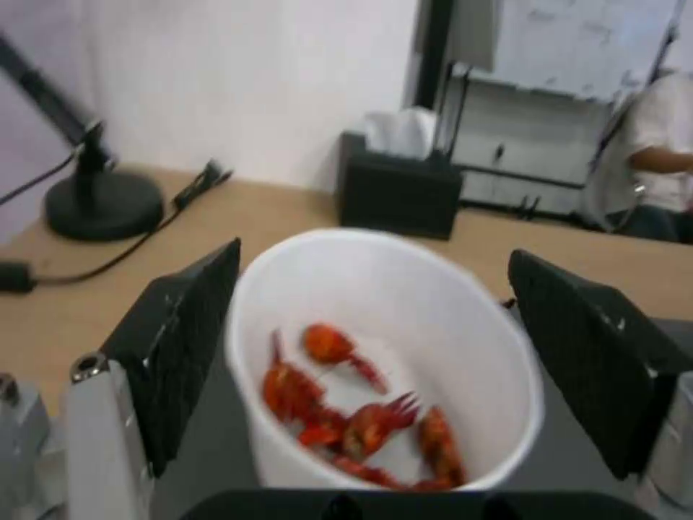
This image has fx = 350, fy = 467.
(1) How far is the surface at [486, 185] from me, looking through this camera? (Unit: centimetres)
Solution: Approximately 307 centimetres
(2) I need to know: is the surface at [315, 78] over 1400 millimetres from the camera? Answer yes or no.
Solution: No
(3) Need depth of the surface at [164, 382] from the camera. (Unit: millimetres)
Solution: Approximately 84 millimetres
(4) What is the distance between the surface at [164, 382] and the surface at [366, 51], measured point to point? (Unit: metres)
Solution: Approximately 0.62 metres
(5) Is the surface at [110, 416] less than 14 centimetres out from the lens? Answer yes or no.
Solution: Yes
